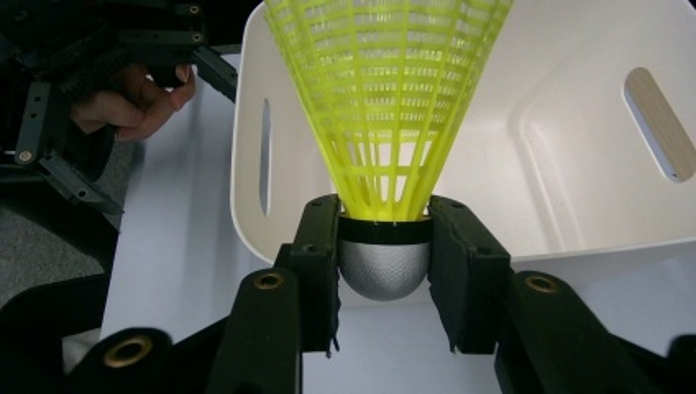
Input: What's the straight distance from the yellow shuttlecock at [386, 105] over to the spot at pixel [430, 173] (centimetres)? Format: JSON
Output: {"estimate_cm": 2.0}
Input: How far off is the spot at pixel [632, 160] from whoever took this picture (centimetres)? Format: JSON
Output: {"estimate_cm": 24.6}
Input: depth from camera for the spot at pixel [28, 96]
I need it in centimetres. Format: JSON
Output: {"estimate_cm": 19.3}
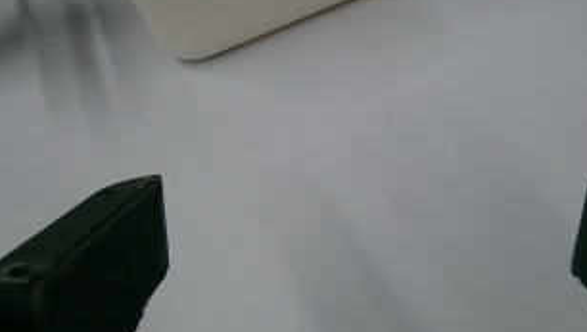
Input: What's the straight distance from the spot at pixel [79, 167] over to the spot at pixel [317, 79] (centimetres)? Format: JSON
Output: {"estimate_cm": 17.1}
Input: How far off is the spot at pixel [317, 79] from whoever took this picture (centimetres)? Format: JSON
Output: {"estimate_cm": 29.7}
Input: depth from camera for the spot at pixel [79, 167]
I need it in centimetres. Format: JSON
Output: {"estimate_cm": 28.9}
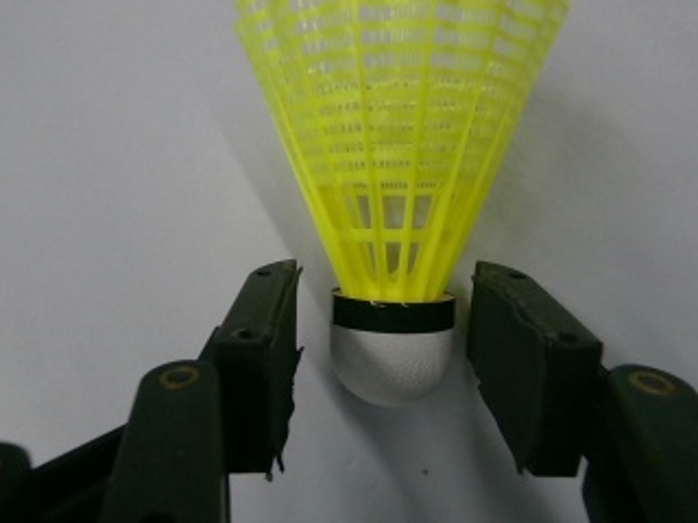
Input: What's the straight distance from the spot at pixel [518, 423] over to the spot at pixel [587, 365] (centimetres)? Format: JSON
Output: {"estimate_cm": 1.6}
Input: How far off is the spot at pixel [153, 495] from whoever took this picture (centimetres)? Format: JSON
Output: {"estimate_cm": 4.6}
Input: depth from camera for the spot at pixel [518, 423]
I need it in centimetres. Format: JSON
Output: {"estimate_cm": 7.5}
